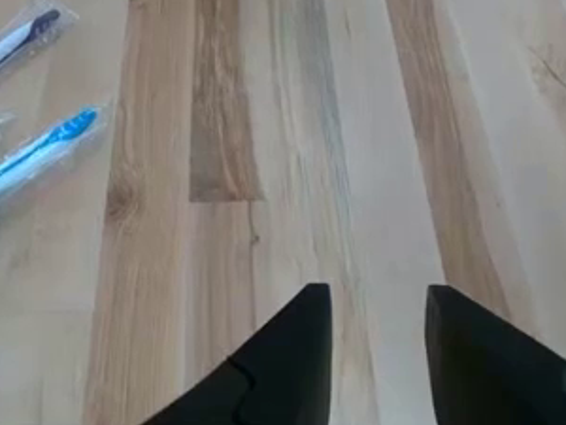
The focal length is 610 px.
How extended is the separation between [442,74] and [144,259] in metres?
0.22

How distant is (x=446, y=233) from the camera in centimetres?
32.8

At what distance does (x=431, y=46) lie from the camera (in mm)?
402

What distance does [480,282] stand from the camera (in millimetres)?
312

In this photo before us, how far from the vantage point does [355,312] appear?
0.991ft

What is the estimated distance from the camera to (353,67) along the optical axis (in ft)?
1.28

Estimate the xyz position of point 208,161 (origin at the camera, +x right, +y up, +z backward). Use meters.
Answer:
(-0.041, 0.029, -0.347)

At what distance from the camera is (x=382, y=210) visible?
0.33 metres

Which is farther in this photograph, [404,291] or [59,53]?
[59,53]

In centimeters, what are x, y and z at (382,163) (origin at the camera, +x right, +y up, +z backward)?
(5.8, 2.8, -35.1)

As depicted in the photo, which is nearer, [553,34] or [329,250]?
[329,250]

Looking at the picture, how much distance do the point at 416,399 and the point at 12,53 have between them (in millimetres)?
309

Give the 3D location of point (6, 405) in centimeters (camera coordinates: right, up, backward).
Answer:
(-12.0, -8.4, -27.6)

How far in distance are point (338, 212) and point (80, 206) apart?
0.14 metres

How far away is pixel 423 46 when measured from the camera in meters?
0.40

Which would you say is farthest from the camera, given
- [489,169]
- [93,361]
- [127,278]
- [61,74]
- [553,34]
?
[553,34]

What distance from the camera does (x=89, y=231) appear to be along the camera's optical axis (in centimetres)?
32.2

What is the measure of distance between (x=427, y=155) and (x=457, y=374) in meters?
0.28

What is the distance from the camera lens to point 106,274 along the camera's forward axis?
31.0 centimetres

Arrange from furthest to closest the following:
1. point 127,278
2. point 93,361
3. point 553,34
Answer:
point 553,34, point 127,278, point 93,361

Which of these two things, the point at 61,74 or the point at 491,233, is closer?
the point at 491,233

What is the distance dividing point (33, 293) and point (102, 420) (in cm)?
7.3

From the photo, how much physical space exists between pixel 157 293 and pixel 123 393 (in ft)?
0.16
